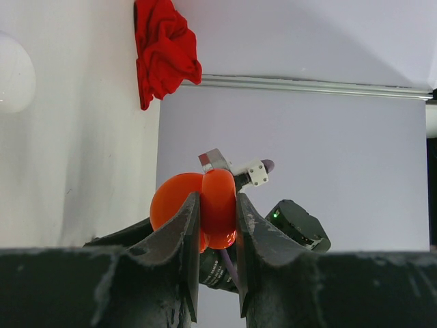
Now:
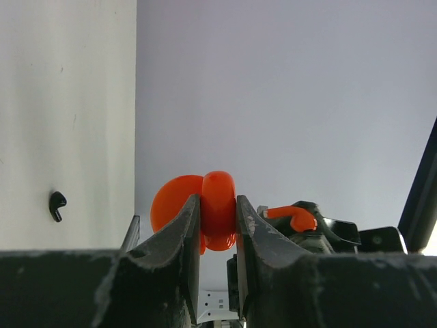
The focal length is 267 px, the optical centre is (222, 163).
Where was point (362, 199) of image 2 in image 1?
hidden
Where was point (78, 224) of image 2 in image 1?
hidden
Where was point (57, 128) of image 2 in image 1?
[103, 192]
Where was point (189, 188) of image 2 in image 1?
moved
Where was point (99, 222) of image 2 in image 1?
hidden
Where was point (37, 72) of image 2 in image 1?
[98, 152]
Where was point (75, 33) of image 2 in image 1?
[120, 135]
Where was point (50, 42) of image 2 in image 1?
[106, 137]
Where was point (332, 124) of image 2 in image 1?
[331, 206]
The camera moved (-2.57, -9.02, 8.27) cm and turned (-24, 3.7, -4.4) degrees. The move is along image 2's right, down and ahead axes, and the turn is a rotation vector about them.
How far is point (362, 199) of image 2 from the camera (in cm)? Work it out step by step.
Same point in image 1: hidden, so can't triangulate
Depth ≈ 88.2 cm
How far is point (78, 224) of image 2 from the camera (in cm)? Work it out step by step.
Same point in image 1: hidden, so can't triangulate
Depth ≈ 32.4 cm
